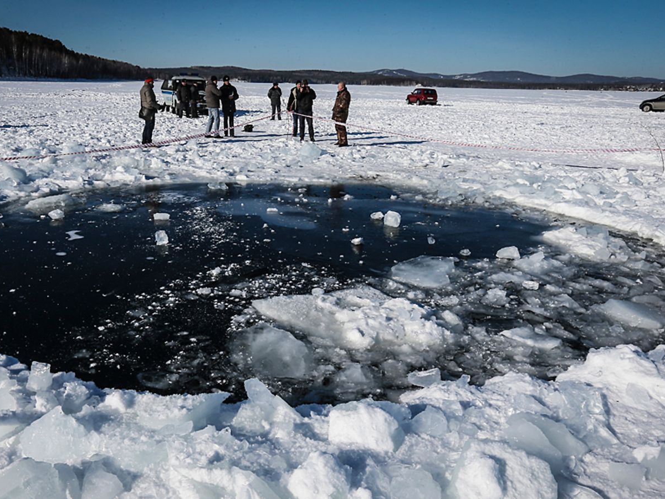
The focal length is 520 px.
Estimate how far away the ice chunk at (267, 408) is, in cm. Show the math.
Opposite edges: (244, 402), (302, 421)
Physical size ~ 29.8 cm
Apparent size = sqrt((302 - 244)**2 + (421 - 402)**2) = 61 px
Depth = focal length * physical size / apparent size = 520 * 29.8 / 61 = 254.0 cm
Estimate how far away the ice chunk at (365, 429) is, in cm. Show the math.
Opposite edges: (328, 419), (403, 433)
Physical size ~ 35.2 cm
Apparent size = sqrt((403 - 328)**2 + (433 - 419)**2) = 76 px
Depth = focal length * physical size / apparent size = 520 * 35.2 / 76 = 240.8 cm
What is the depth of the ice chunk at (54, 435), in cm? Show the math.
Opposite edges: (19, 436), (88, 436)
Physical size ~ 31.0 cm
Apparent size = 88 - 19 = 69 px
Depth = focal length * physical size / apparent size = 520 * 31.0 / 69 = 233.6 cm
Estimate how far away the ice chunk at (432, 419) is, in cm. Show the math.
Opposite edges: (410, 421), (448, 421)
Physical size ~ 17.9 cm
Apparent size = 448 - 410 = 38 px
Depth = focal length * physical size / apparent size = 520 * 17.9 / 38 = 244.9 cm
